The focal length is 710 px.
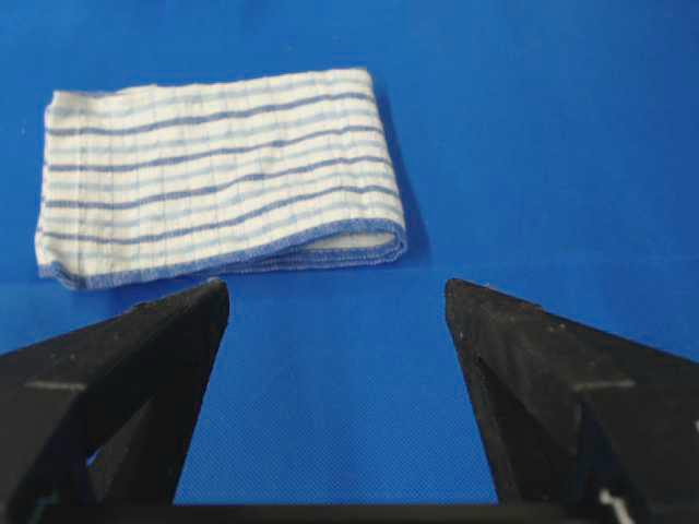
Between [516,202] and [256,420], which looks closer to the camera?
[256,420]

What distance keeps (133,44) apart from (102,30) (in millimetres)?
29

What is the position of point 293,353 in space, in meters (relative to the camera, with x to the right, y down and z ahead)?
(-0.023, 0.037, 0.321)

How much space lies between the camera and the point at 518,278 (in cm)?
34.8

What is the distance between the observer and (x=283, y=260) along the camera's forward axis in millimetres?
349

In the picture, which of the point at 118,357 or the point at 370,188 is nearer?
the point at 118,357

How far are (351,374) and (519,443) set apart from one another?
18.9 cm

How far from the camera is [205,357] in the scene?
14.4cm

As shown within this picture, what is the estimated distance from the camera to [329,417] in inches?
11.86

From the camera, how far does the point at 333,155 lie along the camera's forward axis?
382mm

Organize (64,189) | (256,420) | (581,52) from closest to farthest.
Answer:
(256,420) < (64,189) < (581,52)

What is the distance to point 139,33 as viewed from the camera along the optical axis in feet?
1.56

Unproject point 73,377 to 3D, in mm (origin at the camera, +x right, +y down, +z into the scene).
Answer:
(-34, 13, 88)

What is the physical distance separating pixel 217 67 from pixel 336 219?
0.17 metres

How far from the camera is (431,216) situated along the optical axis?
1.225 ft

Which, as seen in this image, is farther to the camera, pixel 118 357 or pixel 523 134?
pixel 523 134

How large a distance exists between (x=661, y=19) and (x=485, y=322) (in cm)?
45.5

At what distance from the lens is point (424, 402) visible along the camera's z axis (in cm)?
30.6

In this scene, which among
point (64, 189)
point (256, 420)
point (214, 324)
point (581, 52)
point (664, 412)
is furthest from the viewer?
point (581, 52)

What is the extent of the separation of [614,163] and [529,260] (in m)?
0.09

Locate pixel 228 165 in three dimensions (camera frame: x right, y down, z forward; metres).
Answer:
(-0.063, -0.058, 0.385)

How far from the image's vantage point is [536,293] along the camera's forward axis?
34.2cm
